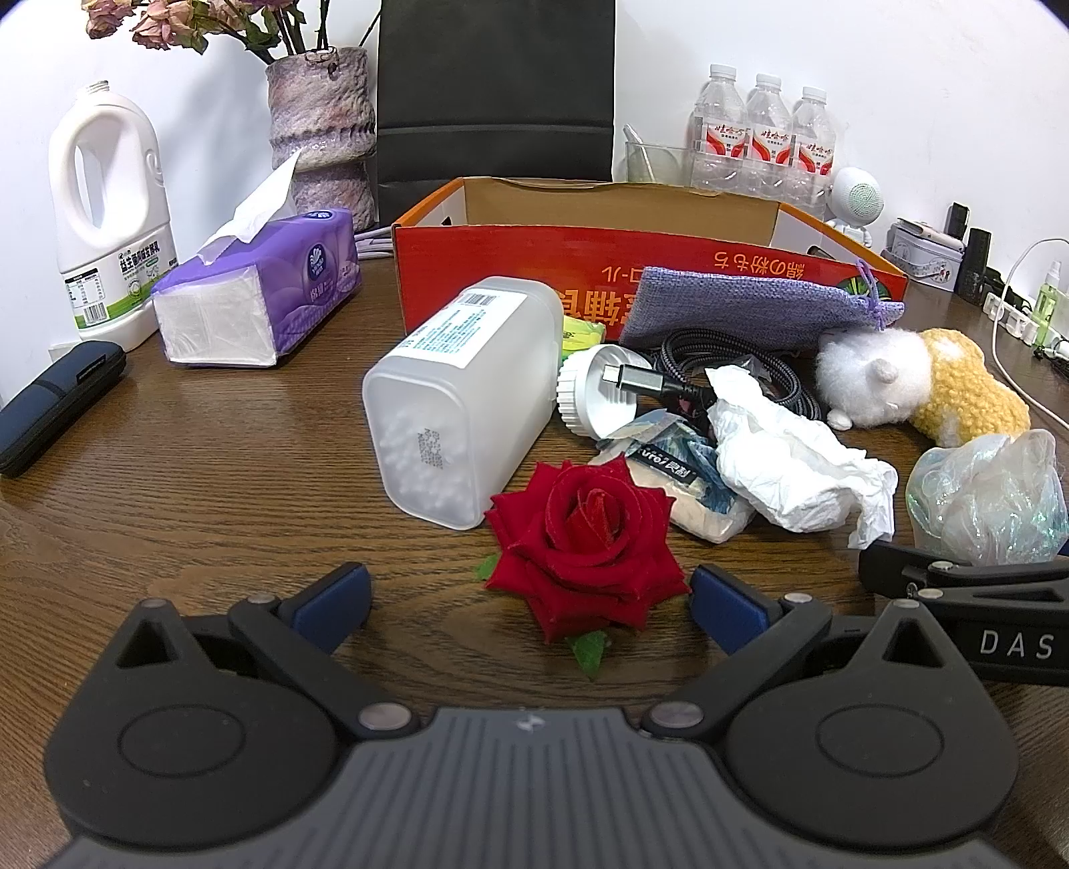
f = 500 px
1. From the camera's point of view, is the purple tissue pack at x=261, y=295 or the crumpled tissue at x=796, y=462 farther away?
The purple tissue pack.
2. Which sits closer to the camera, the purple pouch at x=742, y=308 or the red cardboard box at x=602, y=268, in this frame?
The purple pouch.
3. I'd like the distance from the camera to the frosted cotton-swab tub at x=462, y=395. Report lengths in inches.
5.8 in.
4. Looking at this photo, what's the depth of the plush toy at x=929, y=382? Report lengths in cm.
21.1 cm.
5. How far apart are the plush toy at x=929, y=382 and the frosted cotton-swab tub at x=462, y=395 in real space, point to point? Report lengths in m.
0.250 m.
